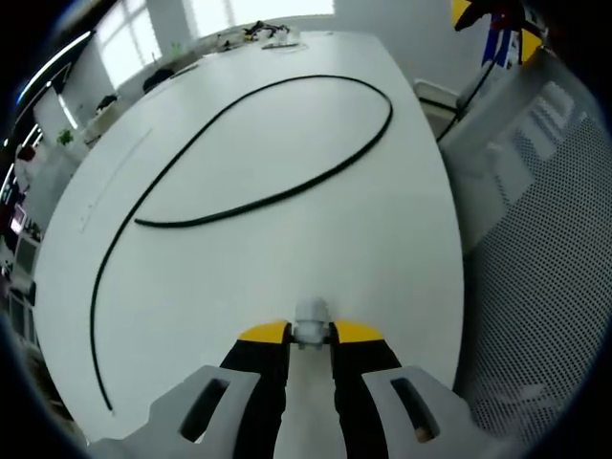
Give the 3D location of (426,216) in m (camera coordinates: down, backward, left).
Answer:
(-0.014, -0.164, -0.108)

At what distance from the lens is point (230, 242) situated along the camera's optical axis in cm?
16.3

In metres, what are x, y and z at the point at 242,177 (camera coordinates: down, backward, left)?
(-0.057, -0.199, 0.070)

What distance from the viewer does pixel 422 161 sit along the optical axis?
0.199 m

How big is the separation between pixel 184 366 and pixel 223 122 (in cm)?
32.1

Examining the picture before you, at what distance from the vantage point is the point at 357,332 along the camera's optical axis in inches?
3.54

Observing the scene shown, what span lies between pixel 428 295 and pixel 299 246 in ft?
0.360

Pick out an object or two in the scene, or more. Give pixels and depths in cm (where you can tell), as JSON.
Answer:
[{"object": "cable", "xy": [270, 199]}, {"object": "gland", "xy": [313, 318], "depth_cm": 10.6}]

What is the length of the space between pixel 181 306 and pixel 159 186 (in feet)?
0.552

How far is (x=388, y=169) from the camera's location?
193 millimetres

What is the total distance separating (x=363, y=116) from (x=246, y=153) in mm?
170

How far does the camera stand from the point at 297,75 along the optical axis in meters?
0.353

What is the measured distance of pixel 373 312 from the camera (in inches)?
5.13

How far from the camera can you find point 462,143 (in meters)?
0.182

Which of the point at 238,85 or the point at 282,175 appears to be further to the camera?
the point at 238,85

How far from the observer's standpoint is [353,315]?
130 mm

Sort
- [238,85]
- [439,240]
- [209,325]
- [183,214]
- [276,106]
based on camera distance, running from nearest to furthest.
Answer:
[209,325]
[439,240]
[183,214]
[276,106]
[238,85]

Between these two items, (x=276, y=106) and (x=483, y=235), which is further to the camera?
(x=276, y=106)
